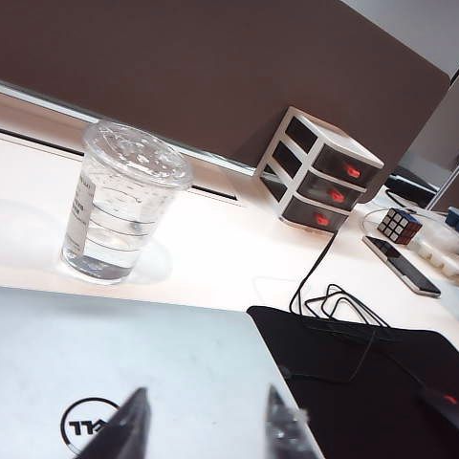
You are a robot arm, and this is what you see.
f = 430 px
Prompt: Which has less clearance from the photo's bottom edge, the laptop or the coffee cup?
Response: the laptop

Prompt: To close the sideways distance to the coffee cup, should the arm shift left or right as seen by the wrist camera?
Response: left

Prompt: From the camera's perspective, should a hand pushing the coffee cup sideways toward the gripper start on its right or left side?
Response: left

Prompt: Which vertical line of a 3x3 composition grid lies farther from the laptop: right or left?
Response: right

